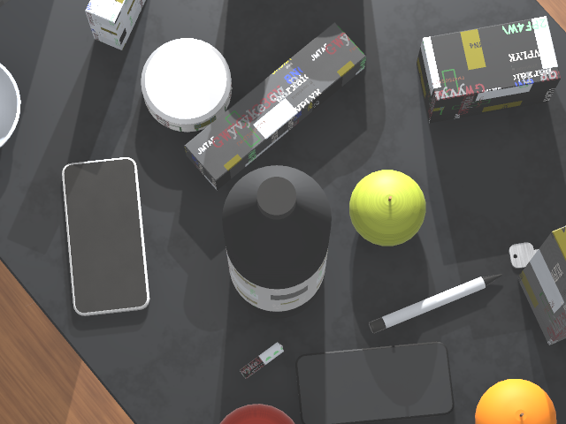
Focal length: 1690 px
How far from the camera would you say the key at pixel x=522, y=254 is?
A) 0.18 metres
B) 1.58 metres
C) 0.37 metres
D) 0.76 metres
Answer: B
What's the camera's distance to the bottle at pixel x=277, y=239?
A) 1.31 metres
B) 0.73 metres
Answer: A
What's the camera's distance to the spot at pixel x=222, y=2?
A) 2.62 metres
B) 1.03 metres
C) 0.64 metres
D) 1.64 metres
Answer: D
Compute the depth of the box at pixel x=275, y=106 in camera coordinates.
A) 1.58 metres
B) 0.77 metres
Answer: A
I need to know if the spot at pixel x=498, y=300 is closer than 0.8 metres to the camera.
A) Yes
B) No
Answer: B
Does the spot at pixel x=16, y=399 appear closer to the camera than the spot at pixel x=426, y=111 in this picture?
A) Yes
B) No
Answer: B
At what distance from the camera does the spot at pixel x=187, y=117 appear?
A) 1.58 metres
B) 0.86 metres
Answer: A
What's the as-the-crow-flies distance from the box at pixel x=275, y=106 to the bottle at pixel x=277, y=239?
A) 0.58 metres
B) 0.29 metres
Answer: B
